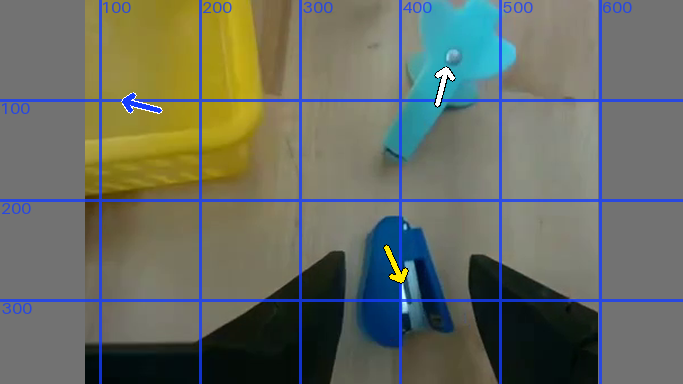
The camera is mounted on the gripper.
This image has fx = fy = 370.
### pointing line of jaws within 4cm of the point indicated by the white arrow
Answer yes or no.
No.

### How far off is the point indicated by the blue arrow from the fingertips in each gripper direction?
Left: 10cm, up: 5cm, forward: 3cm.

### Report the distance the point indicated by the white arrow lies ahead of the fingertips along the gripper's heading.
2cm.

